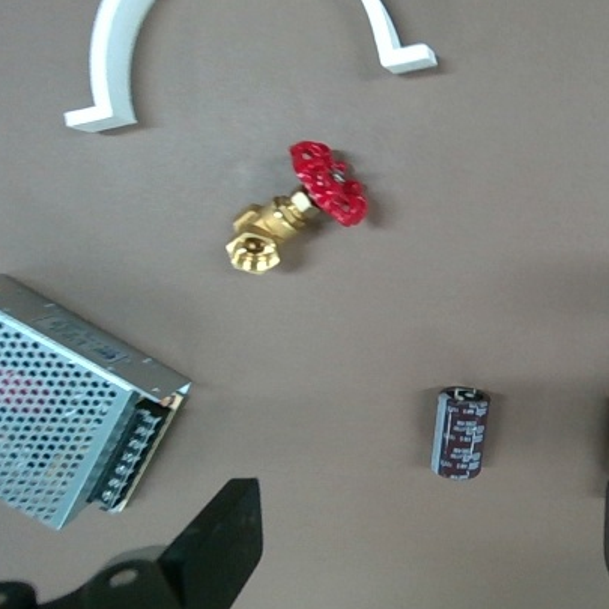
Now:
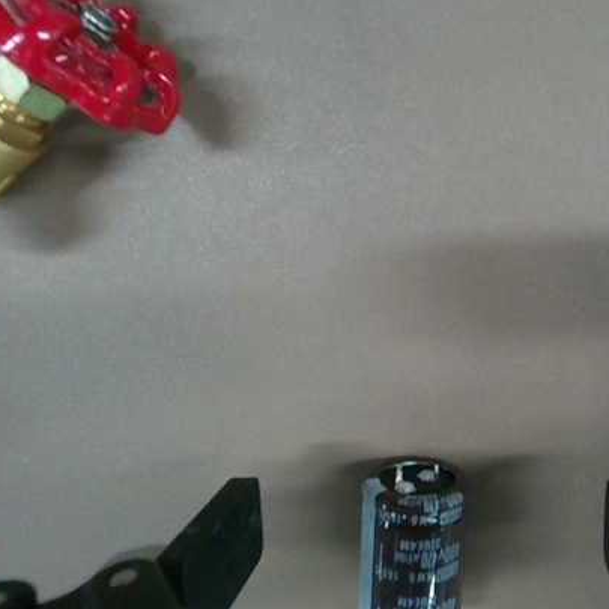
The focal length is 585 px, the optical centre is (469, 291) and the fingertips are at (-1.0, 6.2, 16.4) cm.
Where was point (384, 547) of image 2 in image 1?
[449, 423]
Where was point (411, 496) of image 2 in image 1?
[463, 401]
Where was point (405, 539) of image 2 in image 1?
[459, 419]
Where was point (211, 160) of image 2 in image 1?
[372, 232]
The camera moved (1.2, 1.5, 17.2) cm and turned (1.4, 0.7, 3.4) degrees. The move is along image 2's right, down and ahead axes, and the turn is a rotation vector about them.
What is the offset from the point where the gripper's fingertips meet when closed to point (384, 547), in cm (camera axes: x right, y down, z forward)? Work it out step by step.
Match in image 1: (449, 423)
Lens distortion: small
Without the rotation = (449, 423) rotated by (-1.4, -0.7, -3.4) degrees = (450, 439)
Disparity in y = 439 - 547 = -108 px
Pixels from centre = 439 - 291 = 148 px
Depth = (focal length * move down - pixels from centre * move ahead) / disparity = (585 * 1.5 - 148 * 17.2) / (-108) = (877.5 - 2545.6) / (-108) = -1668.1 / (-108) = 15.4 cm
Right of the camera = (x - centre x) * depth / focal length = (384 - 469) * 15.4 / 585 = -2.2 cm
Down from the camera = (y - centre y) * depth / focal length = (547 - 291) * 15.4 / 585 = 6.7 cm
From the fingertips = (right, down, depth) - fingertips = (-2.2, 6.7, 15.4) - (-1.0, 6.2, 16.4) = (-1.2, 0.5, -1.0) cm
Between the fingers? yes
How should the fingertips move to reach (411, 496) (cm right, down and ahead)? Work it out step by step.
Match in image 1: (463, 401)
Lens distortion: small
Without the rotation = (463, 401) rotated by (-1.4, -0.7, -3.4) degrees = (463, 416)
Disparity in y = 416 - 496 = -80 px
Pixels from centre = 416 - 291 = 125 px
Depth = (focal length * move down - pixels from centre * move ahead) / disparity = (585 * 1.5 - 125 * 17.2) / (-80) = (877.5 - 2150) / (-80) = -1272.5 / (-80) = 15.9 cm
Right of the camera = (x - centre x) * depth / focal length = (411 - 469) * 15.9 / 585 = -1.6 cm
Down from the camera = (y - centre y) * depth / focal length = (496 - 291) * 15.9 / 585 = 5.6 cm
From the fingertips = (right, down, depth) - fingertips = (-1.6, 5.6, 15.9) - (-1.0, 6.2, 16.4) = (-0.6, -0.6, -0.5) cm
Between the fingers? yes
